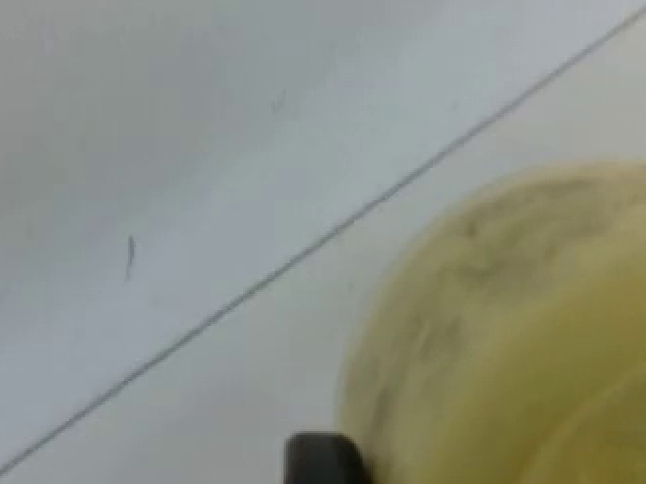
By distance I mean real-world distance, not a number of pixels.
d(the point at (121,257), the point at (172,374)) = 2.1 inches
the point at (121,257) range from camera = 18.9 inches
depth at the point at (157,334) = 19.3 inches
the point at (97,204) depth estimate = 18.3 inches
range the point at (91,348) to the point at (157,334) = 1.1 inches
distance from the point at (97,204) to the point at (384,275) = 4.8 inches
